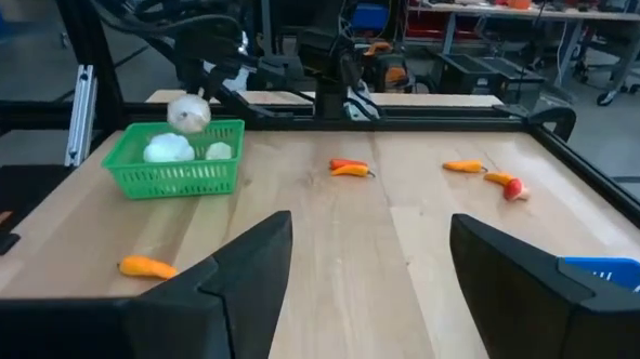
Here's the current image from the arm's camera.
### find the forward offset of the blue basket at <619, 270> from the fingertips along the gripper's axis
Use cm. Leave out the unit.
15.3

### Please report the distance between the fingertips and the orange pepper at <355, 170>. Use cm. Leave out the unit.
38.3

### For the blue basket at <619, 270>, what's the left/right correction for the gripper? Use cm.
right: 22.8

